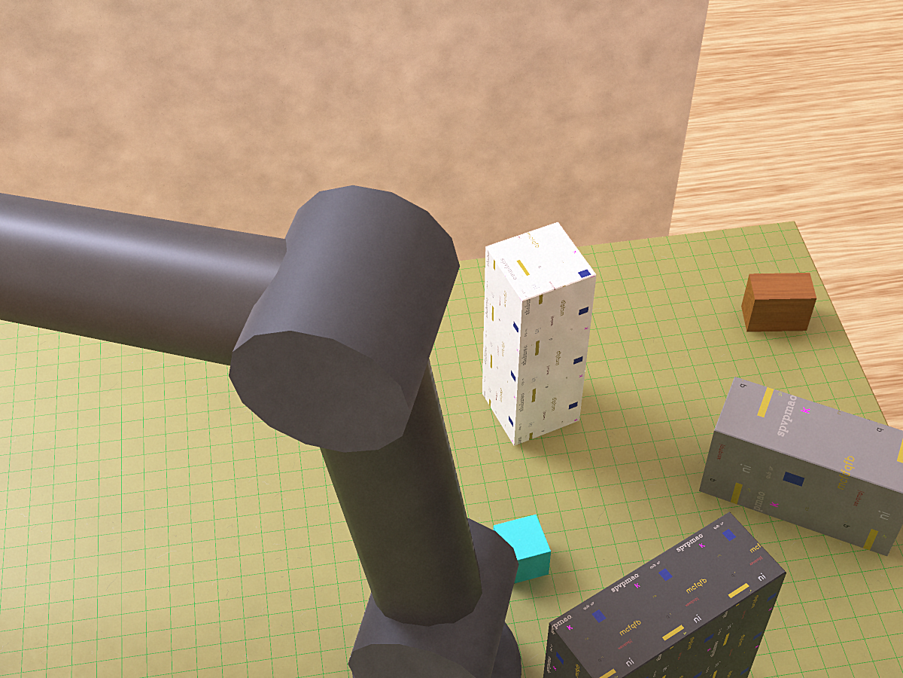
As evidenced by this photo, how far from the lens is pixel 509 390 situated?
116.0cm

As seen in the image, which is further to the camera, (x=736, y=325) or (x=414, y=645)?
(x=736, y=325)

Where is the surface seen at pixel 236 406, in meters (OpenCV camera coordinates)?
(-0.198, 0.062, 1.232)

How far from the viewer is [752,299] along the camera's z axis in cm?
126.0

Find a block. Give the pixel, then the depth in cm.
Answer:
(778, 302), 125.6 cm

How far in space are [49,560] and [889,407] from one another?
1.50 meters

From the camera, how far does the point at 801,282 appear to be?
126.6 cm

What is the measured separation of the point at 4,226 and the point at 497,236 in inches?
44.63

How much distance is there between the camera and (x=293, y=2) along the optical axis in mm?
1512

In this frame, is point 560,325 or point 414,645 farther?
point 560,325

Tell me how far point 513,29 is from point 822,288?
0.51 meters

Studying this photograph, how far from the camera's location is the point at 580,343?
113.0cm

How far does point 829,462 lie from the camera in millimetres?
1079

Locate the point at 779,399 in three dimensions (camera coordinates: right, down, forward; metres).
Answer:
(0.275, 0.051, 1.120)

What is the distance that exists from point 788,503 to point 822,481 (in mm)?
50

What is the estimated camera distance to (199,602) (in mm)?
1102

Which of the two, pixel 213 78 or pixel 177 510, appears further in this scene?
pixel 213 78

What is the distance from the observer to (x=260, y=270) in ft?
2.35
